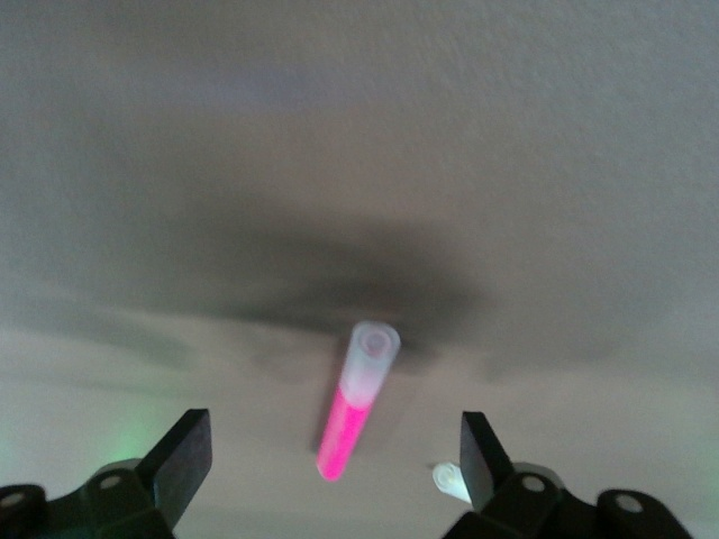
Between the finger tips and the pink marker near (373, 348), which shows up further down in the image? The finger tips are further down in the image.
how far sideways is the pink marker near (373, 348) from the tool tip Around 1.4cm to the right.
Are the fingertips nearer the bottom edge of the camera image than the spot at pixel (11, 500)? No.
